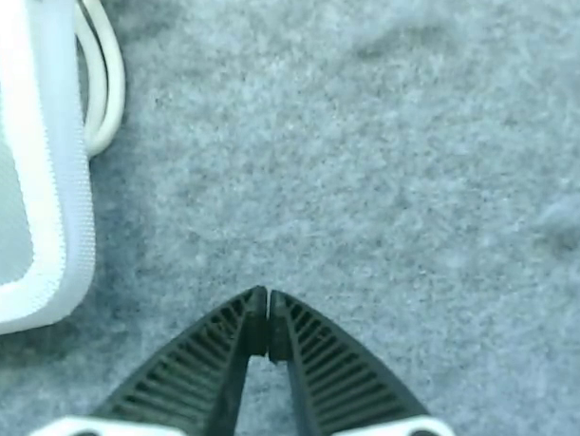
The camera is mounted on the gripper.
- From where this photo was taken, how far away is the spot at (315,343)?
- 10.4 centimetres
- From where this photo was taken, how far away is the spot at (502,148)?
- 13.7 centimetres
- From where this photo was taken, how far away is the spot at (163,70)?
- 15.6 centimetres
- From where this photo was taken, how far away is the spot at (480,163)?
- 13.7 centimetres
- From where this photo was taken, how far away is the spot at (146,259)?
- 14.4 centimetres
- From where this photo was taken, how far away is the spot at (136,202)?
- 14.8 centimetres
